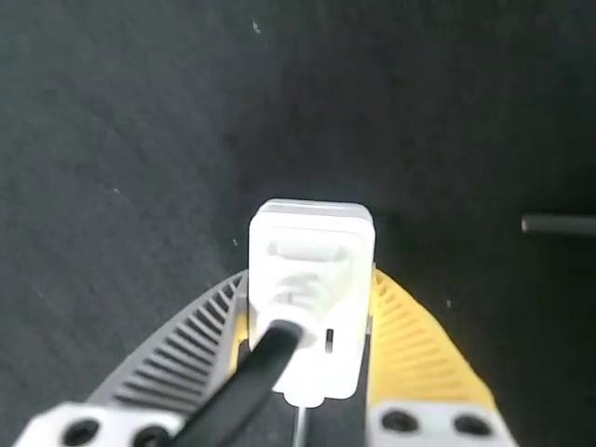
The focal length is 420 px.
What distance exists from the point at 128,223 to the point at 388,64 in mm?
84

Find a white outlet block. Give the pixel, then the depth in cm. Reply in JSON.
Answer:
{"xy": [312, 279], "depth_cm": 10.3}

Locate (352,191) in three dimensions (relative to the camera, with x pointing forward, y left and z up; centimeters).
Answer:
(11.6, -1.8, 0.7)

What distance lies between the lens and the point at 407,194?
0.377 feet

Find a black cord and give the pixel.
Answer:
(255,373)

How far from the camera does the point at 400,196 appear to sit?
115 mm

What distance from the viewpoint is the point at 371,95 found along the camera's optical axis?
0.11 m

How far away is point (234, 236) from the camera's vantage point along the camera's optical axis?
0.12 metres

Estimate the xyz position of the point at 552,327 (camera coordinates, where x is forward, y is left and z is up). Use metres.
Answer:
(0.125, -0.078, -0.032)

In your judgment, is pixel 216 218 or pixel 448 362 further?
pixel 216 218

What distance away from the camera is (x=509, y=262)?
0.392 ft

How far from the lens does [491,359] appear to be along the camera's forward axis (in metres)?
0.13

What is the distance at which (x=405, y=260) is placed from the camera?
0.400ft

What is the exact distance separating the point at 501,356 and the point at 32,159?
0.15 m

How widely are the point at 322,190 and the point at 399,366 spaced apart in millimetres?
50

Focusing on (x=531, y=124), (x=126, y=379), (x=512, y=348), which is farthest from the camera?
(x=512, y=348)

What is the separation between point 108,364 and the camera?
14.0 cm

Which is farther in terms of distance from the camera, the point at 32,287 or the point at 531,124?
the point at 32,287
